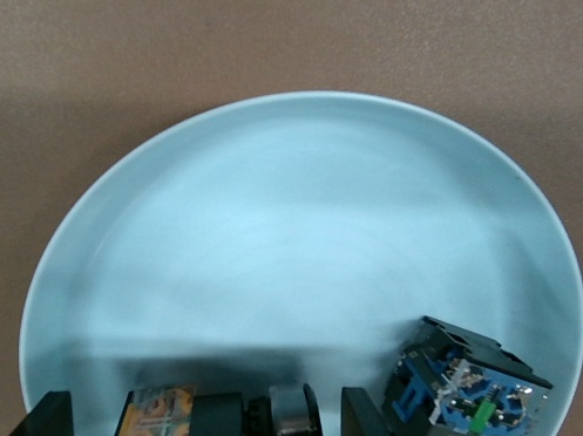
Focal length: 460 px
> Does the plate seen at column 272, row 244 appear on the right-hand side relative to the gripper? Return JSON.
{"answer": true}
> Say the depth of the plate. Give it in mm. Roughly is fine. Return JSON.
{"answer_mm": 154}
